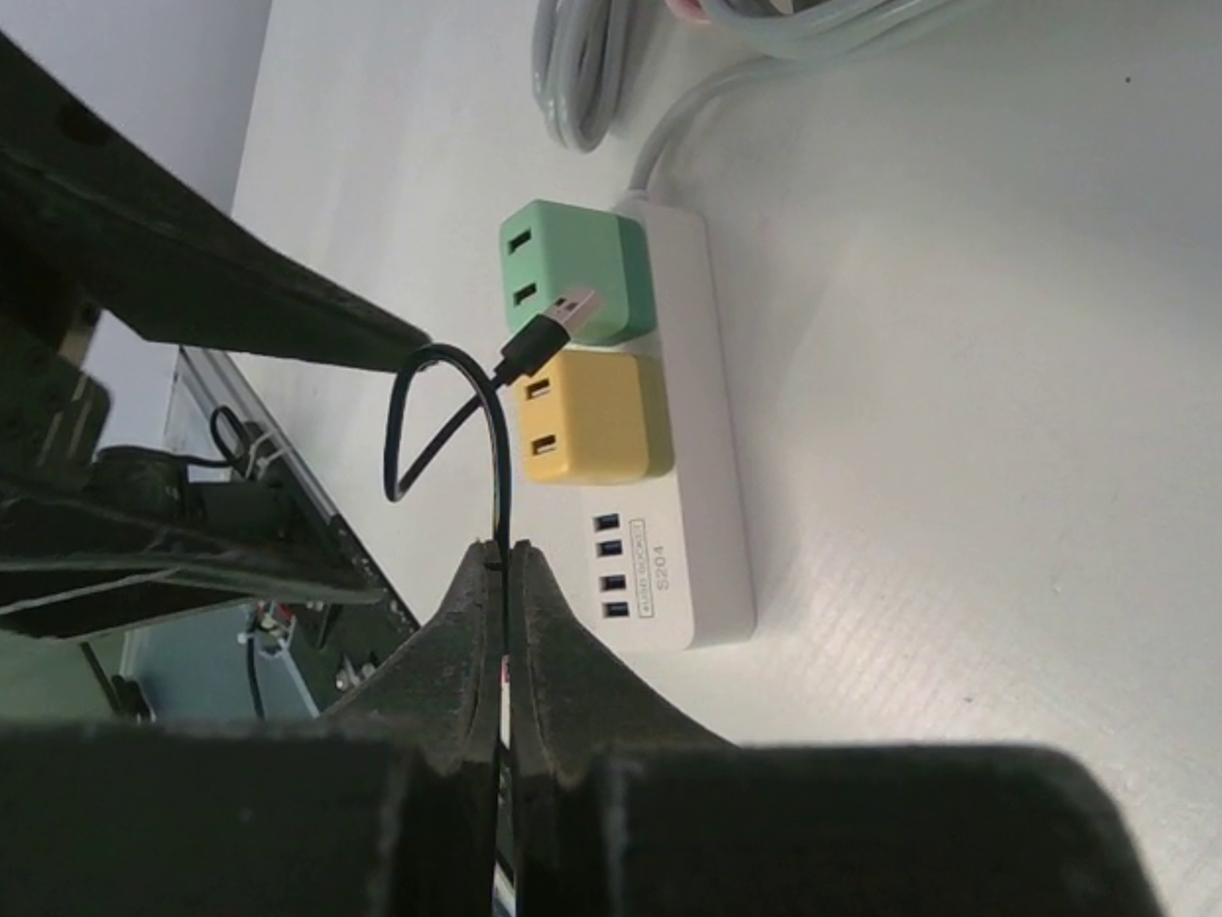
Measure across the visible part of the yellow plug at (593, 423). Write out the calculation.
Physical size ≈ 4.1 cm
Endpoints: (585, 351), (600, 484)
Apparent size = √((600 - 585)² + (484 - 351)²) = 134 px
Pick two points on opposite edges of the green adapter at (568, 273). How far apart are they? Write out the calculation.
Physical size ≈ 5.0 cm
Endpoints: (502, 273), (650, 273)
Apparent size = 650 - 502 = 148 px
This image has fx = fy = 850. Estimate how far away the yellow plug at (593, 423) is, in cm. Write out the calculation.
Distance from the camera = focal length × physical size / apparent size = 850 × 4.1 / 134 = 26.0 cm
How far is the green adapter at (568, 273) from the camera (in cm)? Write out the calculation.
Distance from the camera = focal length × physical size / apparent size = 850 × 5.0 / 148 = 28.7 cm
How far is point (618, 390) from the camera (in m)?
0.267
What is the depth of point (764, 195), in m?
0.288
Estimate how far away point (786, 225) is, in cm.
28.0
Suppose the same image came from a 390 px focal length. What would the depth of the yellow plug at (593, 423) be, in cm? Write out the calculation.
Distance from the camera = focal length × physical size / apparent size = 390 × 4.1 / 134 = 11.9 cm
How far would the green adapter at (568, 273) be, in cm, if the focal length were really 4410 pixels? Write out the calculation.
Distance from the camera = focal length × physical size / apparent size = 4410 × 5.0 / 148 = 149.0 cm
